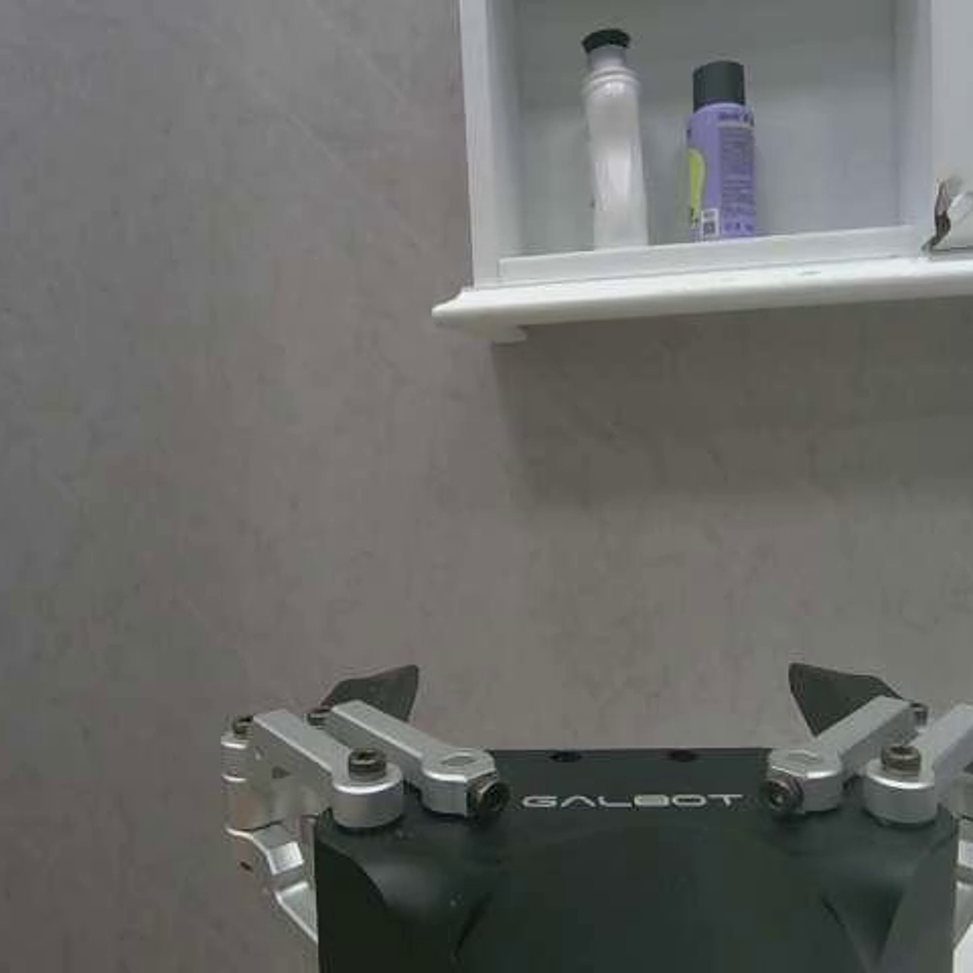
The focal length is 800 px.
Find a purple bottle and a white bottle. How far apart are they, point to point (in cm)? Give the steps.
Purple bottle: at (720, 148), depth ~ 49.2 cm
White bottle: at (611, 140), depth ~ 49.9 cm
Gap in the image plane ~ 6.8 cm
Depth gap = 49.9 - 49.2 = 0.7 cm
Total distance = sqrt(gap in the image plane**2 + depth gap**2) = sqrt(6.8**2 + 0.7**2) = 6.8 cm
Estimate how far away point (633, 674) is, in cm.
59.7
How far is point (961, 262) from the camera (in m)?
0.430
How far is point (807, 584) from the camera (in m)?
0.569
